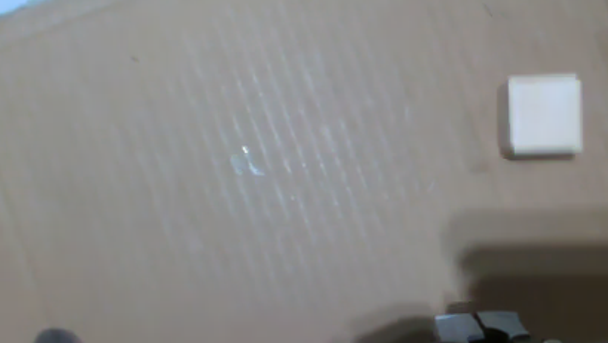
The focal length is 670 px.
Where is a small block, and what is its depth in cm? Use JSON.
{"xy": [546, 134], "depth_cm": 28.4}
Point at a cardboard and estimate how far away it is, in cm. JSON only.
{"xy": [196, 178], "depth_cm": 31.7}
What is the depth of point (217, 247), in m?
0.317
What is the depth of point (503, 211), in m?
0.315
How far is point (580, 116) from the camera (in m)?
0.285
